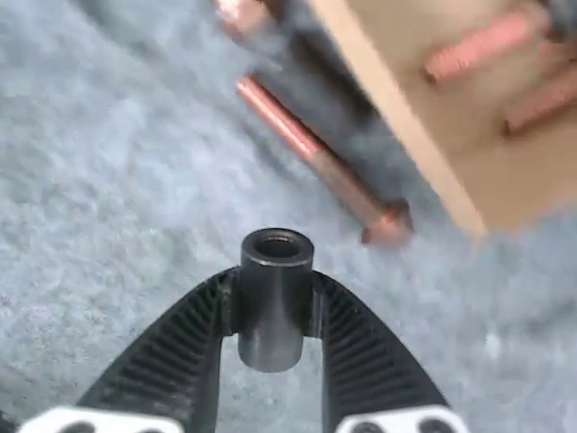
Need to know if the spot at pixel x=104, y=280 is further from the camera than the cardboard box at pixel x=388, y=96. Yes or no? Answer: yes
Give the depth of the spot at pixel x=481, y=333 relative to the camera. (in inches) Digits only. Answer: 6.7
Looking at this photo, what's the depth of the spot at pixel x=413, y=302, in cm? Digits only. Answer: 16.7
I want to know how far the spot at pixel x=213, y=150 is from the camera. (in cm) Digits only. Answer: 14.6
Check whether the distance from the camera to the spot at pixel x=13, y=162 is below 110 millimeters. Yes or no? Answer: no
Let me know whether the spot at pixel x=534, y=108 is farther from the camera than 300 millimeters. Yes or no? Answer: no
